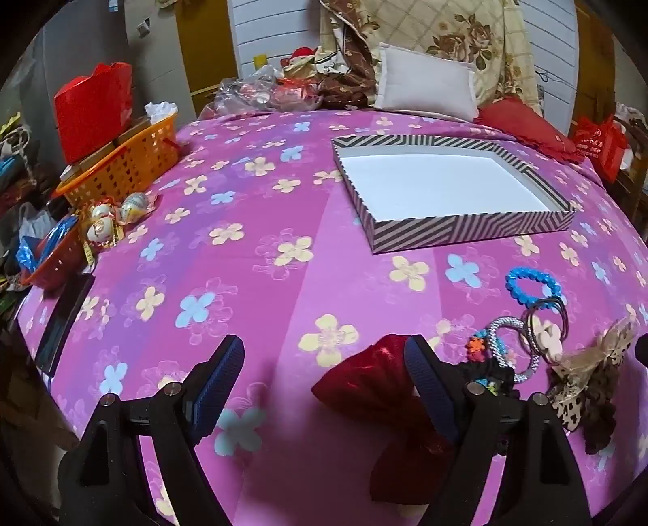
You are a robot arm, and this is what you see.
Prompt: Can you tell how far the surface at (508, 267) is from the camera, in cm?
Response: About 19.9 centimetres.

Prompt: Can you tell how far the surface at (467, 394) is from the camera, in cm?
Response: About 6.6 centimetres.

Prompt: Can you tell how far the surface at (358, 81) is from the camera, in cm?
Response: About 70.1 centimetres.

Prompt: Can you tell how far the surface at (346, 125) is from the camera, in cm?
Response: About 50.4 centimetres.

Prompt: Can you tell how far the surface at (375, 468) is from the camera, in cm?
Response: About 10.4 centimetres.

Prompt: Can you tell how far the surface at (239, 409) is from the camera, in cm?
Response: About 13.8 centimetres.

